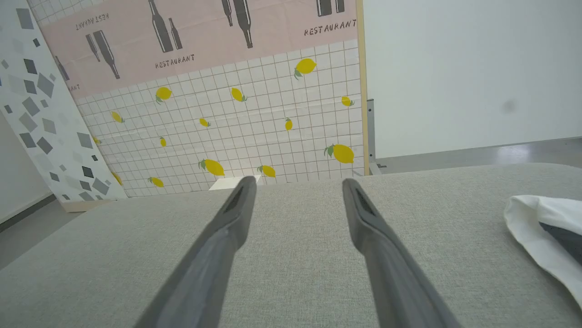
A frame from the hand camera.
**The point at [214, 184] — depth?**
1.018 metres

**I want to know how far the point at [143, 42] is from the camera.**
0.839 metres

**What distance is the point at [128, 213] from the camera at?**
0.468 metres

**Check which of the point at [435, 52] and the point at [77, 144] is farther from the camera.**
the point at [77, 144]

